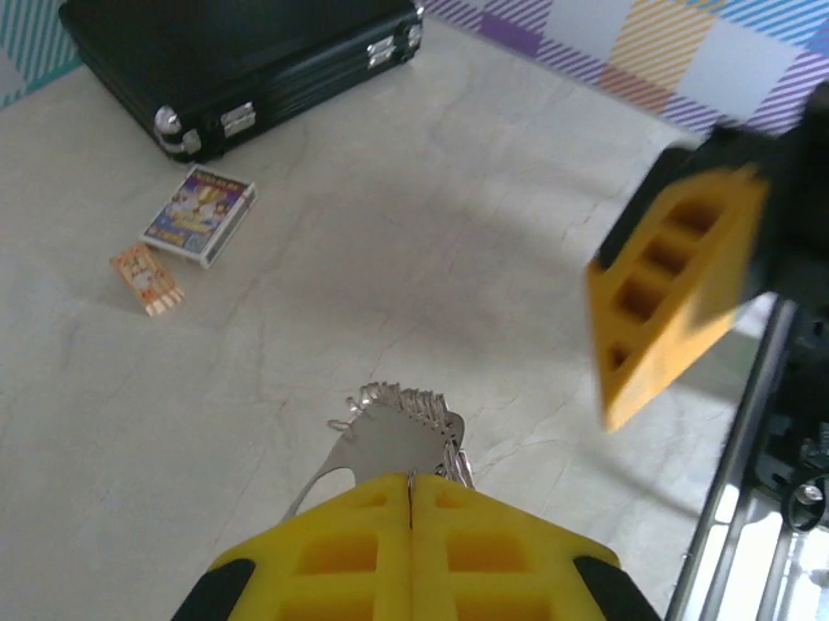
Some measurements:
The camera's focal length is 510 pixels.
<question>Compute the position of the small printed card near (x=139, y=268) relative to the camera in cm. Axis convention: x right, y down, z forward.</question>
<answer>-21.0, -3.4, 39.7</answer>
